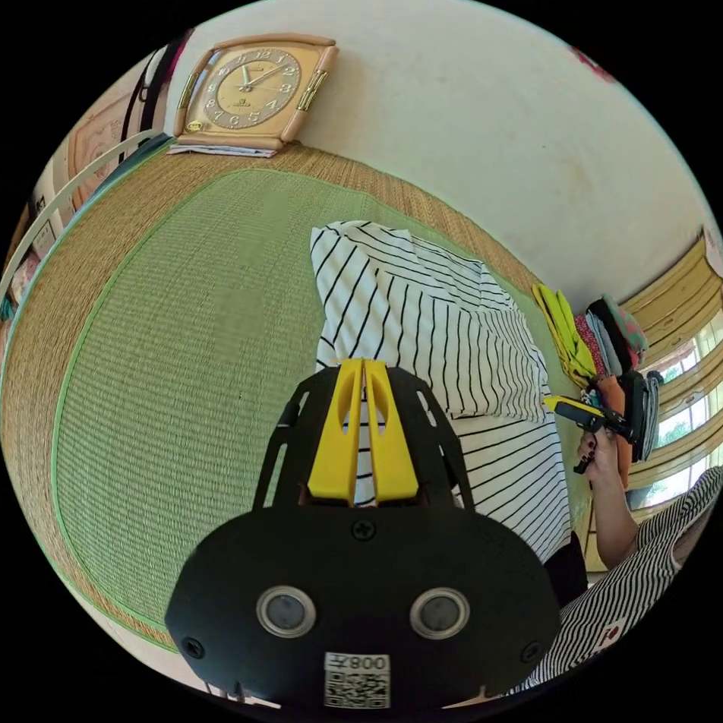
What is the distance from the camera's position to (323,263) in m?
0.246

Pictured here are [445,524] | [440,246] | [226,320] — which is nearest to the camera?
[445,524]

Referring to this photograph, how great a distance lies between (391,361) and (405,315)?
72 mm

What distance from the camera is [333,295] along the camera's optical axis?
0.771ft

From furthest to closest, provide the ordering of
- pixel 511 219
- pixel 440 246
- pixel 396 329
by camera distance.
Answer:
pixel 511 219 > pixel 440 246 > pixel 396 329

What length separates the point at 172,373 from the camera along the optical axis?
0.144m

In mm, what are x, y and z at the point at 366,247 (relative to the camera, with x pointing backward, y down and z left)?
(-285, -164, -7)

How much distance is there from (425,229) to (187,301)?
46.5cm

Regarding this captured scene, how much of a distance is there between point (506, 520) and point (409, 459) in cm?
26.1

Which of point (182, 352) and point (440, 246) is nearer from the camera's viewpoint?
point (182, 352)

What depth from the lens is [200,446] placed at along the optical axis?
0.445 ft

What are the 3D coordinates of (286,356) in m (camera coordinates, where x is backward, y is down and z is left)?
(-0.197, -0.005, 0.072)

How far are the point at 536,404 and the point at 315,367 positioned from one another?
410 millimetres

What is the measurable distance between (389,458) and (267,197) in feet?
1.321

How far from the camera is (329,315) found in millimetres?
225

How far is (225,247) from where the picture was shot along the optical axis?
21.1 centimetres

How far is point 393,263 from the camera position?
302 millimetres

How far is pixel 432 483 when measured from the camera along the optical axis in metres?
0.061

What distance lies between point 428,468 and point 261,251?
0.281 m

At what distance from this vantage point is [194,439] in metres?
0.135

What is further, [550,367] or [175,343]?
[550,367]

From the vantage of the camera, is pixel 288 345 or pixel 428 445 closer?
pixel 428 445

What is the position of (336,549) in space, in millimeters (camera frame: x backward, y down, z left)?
(-41, 47, 7)
